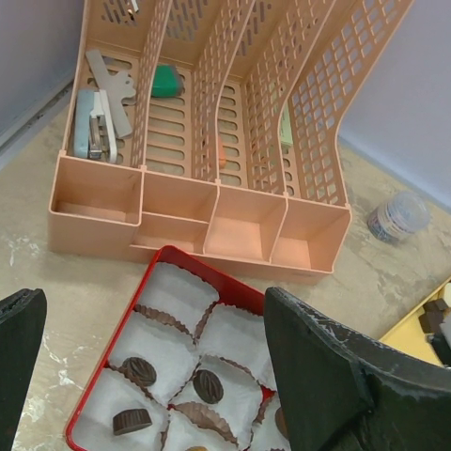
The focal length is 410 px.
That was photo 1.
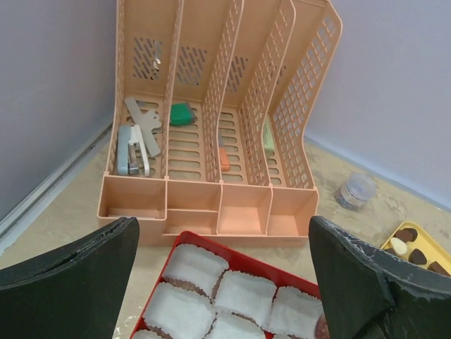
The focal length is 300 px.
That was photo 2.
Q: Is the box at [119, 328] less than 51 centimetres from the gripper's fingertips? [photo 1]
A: Yes
